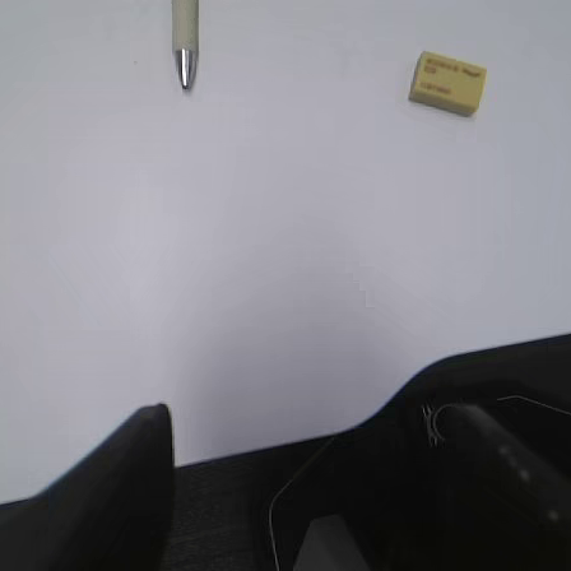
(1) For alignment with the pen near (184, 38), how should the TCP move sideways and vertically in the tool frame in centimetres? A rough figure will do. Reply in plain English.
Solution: To center the pen near (184, 38) on the tool axis, the gripper moves 5 centimetres left and 7 centimetres up.
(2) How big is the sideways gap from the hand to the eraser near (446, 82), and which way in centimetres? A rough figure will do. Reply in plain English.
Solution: The left/right gap between the gripper fingers and the eraser near (446, 82) measures 7 centimetres right.
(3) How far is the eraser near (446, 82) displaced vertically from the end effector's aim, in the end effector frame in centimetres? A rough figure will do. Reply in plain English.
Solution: The gripper-frame vertical offset from the gripper line to the eraser near (446, 82) comes out to 5 centimetres up.
